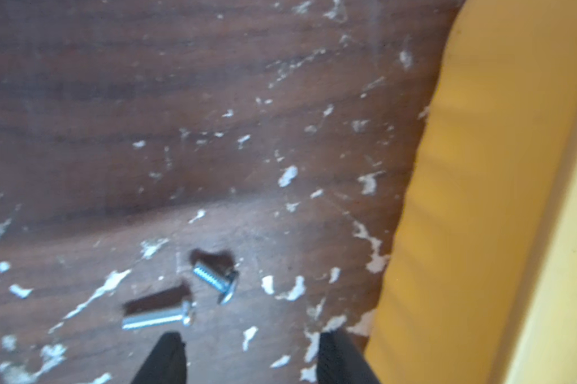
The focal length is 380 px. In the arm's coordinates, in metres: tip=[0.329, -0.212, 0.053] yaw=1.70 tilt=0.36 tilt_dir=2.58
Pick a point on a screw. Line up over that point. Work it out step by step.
Screw: at (181, 313)
Going straight down, the gripper lands at: (222, 272)
Gap right in the picture ~ -0.014 m
Gap up in the picture ~ -0.014 m
Picture right, in the arm's axes = (cos(yaw), sin(yaw)) = (cos(1.70), sin(1.70)) = (-0.129, 0.992)
Picture up, in the arm's axes = (-sin(yaw), cos(yaw)) = (-0.992, -0.129)
Move = gap right * picture right + gap up * picture up = -0.014 * (-0.129, 0.992) + (-0.014) * (-0.992, -0.129) = (0.016, -0.012) m
New position = tip + move = (0.329, -0.212) + (0.016, -0.012) = (0.345, -0.224) m
Distance to move = sqrt(0.016**2 + (-0.012)**2) = 0.02000 m
Already lined up (within 0.02 m)? 0.02000 >= 0.02, so no
